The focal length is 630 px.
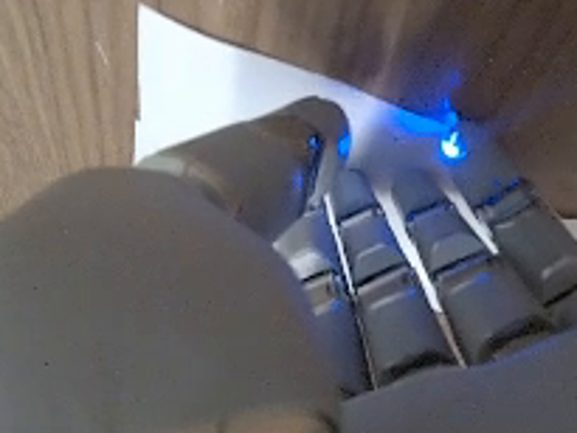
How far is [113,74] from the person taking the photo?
0.523 ft

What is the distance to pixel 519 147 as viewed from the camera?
0.148m

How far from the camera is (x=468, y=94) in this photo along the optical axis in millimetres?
138

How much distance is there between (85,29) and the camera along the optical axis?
150 mm

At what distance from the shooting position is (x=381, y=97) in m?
0.144

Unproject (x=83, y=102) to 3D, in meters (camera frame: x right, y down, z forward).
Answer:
(-0.056, -0.029, 0.172)

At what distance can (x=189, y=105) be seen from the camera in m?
0.161

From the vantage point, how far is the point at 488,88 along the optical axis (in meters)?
0.136

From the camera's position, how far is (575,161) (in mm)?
146

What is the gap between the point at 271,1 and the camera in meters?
0.130
